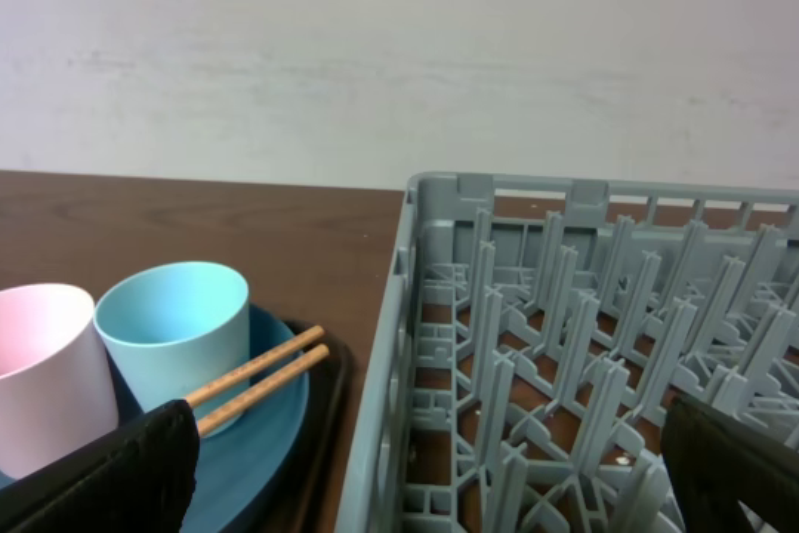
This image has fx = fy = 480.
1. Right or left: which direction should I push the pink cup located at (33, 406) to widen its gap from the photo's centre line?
left
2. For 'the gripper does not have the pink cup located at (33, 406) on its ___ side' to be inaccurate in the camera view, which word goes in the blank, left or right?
left
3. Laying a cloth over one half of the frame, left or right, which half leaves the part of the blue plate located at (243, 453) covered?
left
